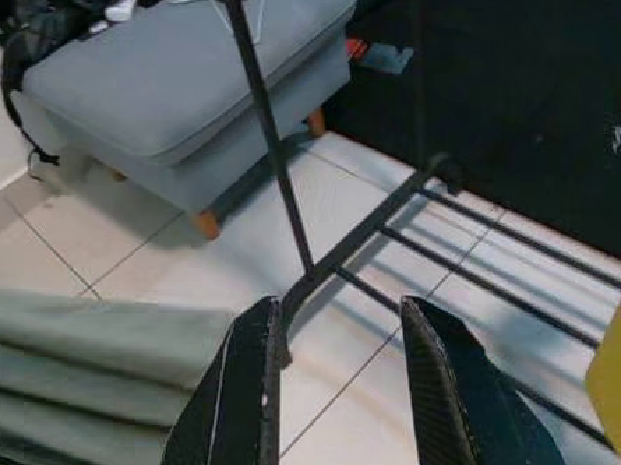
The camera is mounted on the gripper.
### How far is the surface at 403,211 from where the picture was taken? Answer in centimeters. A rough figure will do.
114cm

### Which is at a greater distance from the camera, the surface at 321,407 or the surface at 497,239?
the surface at 497,239

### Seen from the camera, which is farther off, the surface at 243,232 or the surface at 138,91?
the surface at 243,232

